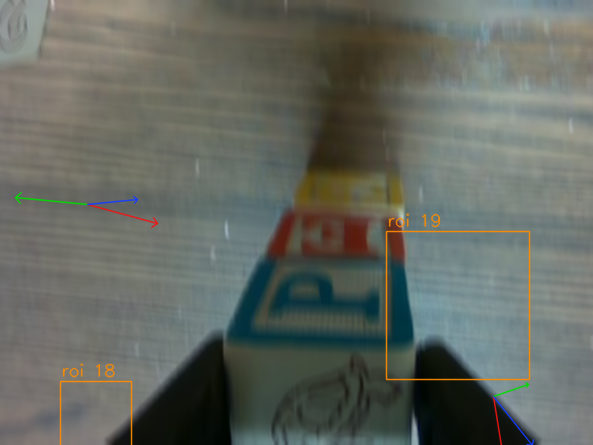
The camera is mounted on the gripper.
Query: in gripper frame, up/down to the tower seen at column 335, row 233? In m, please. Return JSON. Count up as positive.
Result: {"up_m": 0.010}
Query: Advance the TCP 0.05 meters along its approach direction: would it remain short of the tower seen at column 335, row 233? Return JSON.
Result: {"estimate": false}
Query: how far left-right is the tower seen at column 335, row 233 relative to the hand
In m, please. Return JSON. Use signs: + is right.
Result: {"right_m": -0.001}
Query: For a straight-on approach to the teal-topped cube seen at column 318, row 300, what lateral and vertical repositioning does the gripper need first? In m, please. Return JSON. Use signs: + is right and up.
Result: {"right_m": -0.004, "up_m": 0.014}
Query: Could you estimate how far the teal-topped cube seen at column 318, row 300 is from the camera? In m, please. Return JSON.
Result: {"estimate_m": 0.090}
